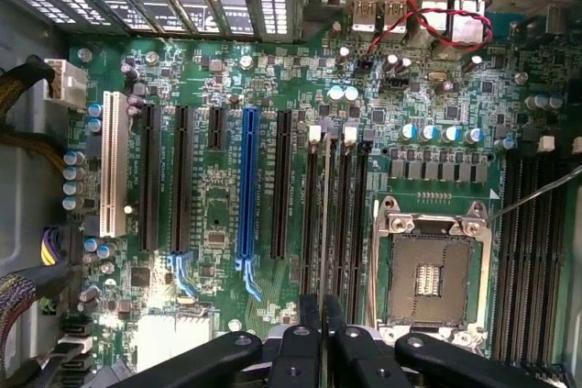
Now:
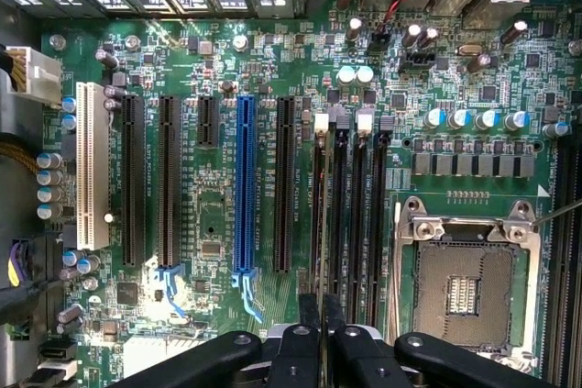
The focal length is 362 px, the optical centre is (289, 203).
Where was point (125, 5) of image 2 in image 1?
[146, 25]
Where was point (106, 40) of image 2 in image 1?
[128, 55]
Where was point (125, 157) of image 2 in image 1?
[143, 157]
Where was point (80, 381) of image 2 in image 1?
[95, 355]
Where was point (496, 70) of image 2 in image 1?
[458, 93]
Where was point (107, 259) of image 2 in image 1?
[123, 246]
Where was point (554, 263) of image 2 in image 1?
[501, 253]
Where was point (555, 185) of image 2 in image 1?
[504, 190]
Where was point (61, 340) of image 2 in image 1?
[78, 319]
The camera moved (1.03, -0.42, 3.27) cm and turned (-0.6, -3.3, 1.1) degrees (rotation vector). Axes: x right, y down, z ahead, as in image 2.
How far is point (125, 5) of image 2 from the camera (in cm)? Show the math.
In image 1: (146, 25)
Lens distortion: small
Corrected for the turn = (146, 25) rotated by (0.6, 3.3, -1.1) degrees = (166, 27)
Parallax in x = 166 - 125 = 41 px
Pixels from centre = 166 - 289 = -123 px
Depth = (focal length × move right - pixels from centre × move ahead) / parallax = (362 × 1.03 - (-123) × 3.27) / 41 = (372.86 - (-402.21)) / 41 = 775.07 / 41 = 18.9 cm
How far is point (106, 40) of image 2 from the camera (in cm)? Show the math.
In image 1: (128, 55)
Lens distortion: small
Corrected for the turn = (128, 55) rotated by (0.6, 3.3, -1.1) degrees = (149, 57)
Parallax in x = 149 - 106 = 43 px
Pixels from centre = 149 - 289 = -140 px
Depth = (focal length × move right - pixels from centre × move ahead) / parallax = (362 × 1.03 - (-140) × 3.27) / 43 = (372.86 - (-457.8)) / 43 = 830.66 / 43 = 19.3 cm
